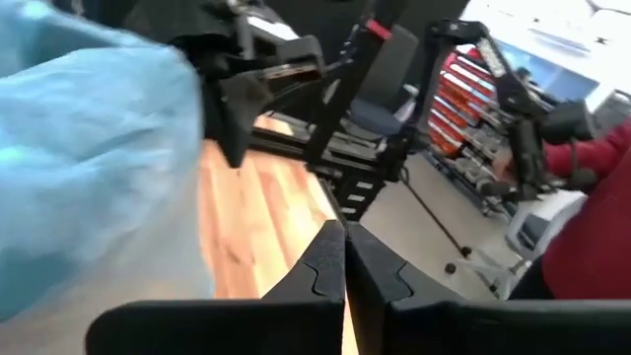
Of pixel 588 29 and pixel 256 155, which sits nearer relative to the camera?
pixel 256 155

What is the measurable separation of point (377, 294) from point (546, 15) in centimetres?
512.5

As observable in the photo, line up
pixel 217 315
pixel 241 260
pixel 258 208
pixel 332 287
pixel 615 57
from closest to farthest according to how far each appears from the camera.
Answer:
pixel 217 315 → pixel 332 287 → pixel 241 260 → pixel 258 208 → pixel 615 57

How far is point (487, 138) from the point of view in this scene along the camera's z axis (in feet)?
11.28

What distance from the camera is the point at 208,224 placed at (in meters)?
0.44

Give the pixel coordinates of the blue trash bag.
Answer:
(90, 148)

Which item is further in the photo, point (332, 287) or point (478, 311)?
point (332, 287)

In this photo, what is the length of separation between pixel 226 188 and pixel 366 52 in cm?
36.2

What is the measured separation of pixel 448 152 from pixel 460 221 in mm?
1139

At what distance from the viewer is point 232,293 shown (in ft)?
1.22

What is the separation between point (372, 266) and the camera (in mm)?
72

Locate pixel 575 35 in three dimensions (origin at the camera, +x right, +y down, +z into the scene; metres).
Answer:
(3.005, -1.697, 3.684)

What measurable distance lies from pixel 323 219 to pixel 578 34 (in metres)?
4.67

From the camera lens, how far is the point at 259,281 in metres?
0.40

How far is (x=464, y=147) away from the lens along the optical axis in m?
3.58

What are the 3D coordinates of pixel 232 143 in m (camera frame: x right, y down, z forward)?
(-0.075, -0.033, 0.281)

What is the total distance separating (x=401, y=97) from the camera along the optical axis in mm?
2592

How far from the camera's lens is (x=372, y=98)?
245.5cm
